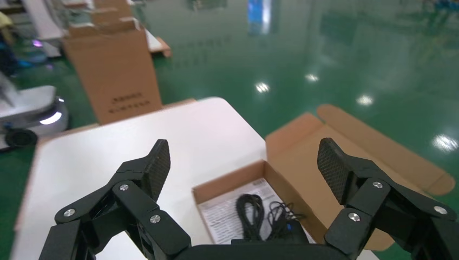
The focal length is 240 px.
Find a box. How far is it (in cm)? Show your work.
Position in the image: (105, 46)
Edge pixels: (76, 68), (148, 49)
Size in pixels = sqrt((148 - 76)^2 + (68 - 49)^2) = 74 px
True size: about 41.7 cm
Distance from the camera = focal length * true size / size in pixels = 240 * 41.7 / 74 = 135.2 cm
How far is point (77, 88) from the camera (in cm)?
299.0
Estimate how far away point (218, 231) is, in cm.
44.0
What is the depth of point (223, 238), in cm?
43.0
